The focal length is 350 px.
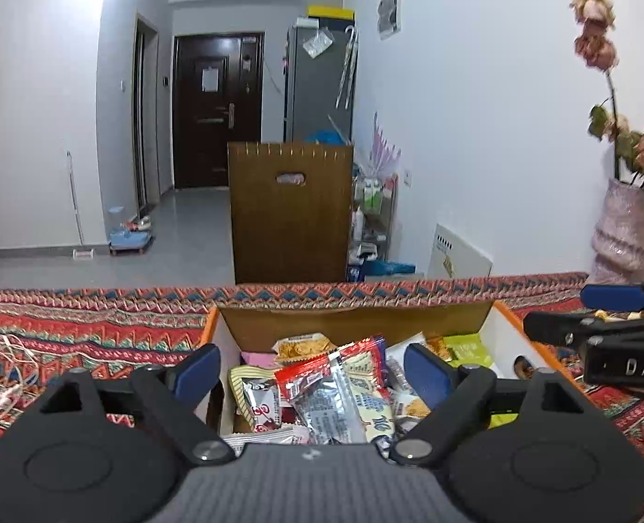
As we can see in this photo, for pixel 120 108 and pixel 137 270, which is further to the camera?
pixel 120 108

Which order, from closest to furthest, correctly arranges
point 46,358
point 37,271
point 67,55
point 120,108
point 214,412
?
point 214,412 < point 46,358 < point 67,55 < point 37,271 < point 120,108

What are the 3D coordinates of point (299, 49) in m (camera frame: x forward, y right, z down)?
(2.407, -0.171, -1.696)

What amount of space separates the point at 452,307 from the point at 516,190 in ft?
2.587

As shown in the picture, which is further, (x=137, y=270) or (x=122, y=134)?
(x=122, y=134)

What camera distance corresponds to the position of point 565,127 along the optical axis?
707 millimetres

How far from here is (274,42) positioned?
3.724 meters

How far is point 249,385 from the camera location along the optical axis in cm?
28.4

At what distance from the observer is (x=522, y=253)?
0.940 m

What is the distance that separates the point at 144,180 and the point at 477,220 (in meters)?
3.268

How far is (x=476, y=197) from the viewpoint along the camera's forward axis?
1.174m

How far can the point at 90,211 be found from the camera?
2.162 metres

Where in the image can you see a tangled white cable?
[4, 372]

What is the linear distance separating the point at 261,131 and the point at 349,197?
11.742 feet

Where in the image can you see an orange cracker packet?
(302,345)

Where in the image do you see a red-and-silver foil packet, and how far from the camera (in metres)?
[316, 384], 0.256 metres

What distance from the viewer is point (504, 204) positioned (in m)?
1.018

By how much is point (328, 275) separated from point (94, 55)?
226.3 cm

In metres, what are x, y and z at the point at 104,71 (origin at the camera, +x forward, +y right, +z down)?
(1.913, -1.595, -1.411)

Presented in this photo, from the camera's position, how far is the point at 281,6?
3503 millimetres
